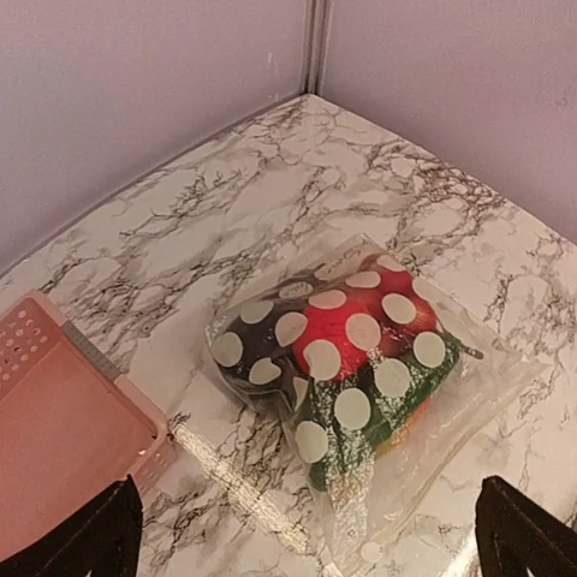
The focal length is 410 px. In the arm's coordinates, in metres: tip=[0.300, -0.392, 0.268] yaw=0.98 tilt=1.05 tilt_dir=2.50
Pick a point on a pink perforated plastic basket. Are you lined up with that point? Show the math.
Pink perforated plastic basket: at (33, 423)
Going straight down, the gripper lands at: (285, 535)
Gap right in the image ≈ -0.259 m
Gap up in the image ≈ 0.081 m
Image right, in the arm's axes = (cos(yaw), sin(yaw)) = (cos(0.98), sin(0.98)) = (0.557, 0.830)
Image up, in the arm's axes = (-sin(yaw), cos(yaw)) = (-0.830, 0.557)
Move = gap right * image right + gap up * image up = -0.259 * (0.557, 0.830) + 0.081 * (-0.830, 0.557) = (-0.211, -0.170) m
Target = tip + move = (0.300, -0.392) + (-0.211, -0.170) = (0.089, -0.562) m
Distance to move = sqrt((-0.211)^2 + (-0.170)^2) = 0.271 m
Lined up (within 0.02 m)? 0.271 >= 0.02, so no
